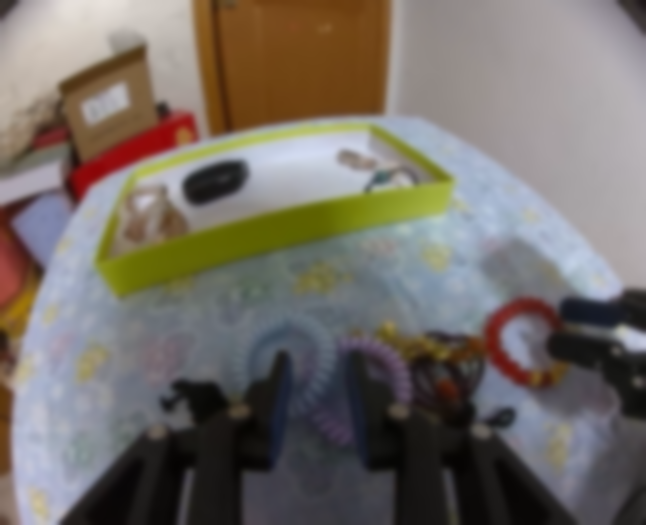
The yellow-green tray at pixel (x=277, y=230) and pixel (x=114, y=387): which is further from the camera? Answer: The yellow-green tray at pixel (x=277, y=230).
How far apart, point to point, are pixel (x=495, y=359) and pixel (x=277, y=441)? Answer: 12.4 centimetres.
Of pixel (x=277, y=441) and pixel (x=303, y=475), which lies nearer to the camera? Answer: Pixel (x=277, y=441).
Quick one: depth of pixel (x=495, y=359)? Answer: 12.5 centimetres.
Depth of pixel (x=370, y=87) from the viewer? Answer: 114.6 centimetres.
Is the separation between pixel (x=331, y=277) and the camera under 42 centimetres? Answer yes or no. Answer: Yes.
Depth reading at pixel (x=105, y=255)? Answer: 15.0 centimetres.
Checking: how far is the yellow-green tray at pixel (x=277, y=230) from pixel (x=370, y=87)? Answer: 131.6 centimetres.
